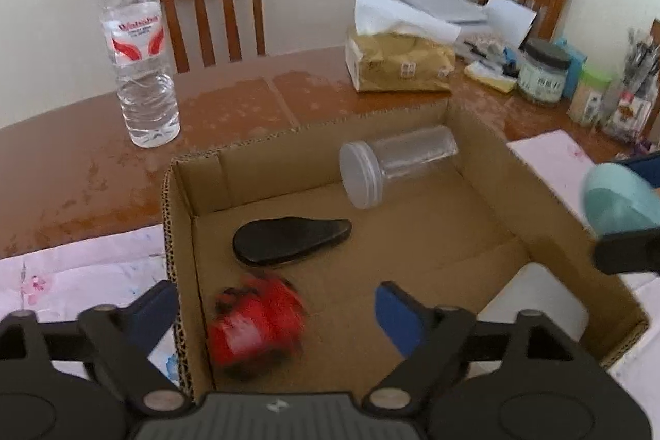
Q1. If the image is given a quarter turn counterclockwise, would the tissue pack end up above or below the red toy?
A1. Above.

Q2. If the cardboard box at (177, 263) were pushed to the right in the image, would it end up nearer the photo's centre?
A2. Yes.

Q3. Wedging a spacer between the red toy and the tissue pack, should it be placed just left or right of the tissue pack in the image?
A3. Left.

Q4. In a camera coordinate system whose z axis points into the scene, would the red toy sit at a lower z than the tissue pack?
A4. Yes.

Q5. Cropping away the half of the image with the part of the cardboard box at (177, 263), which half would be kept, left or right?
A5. Right.

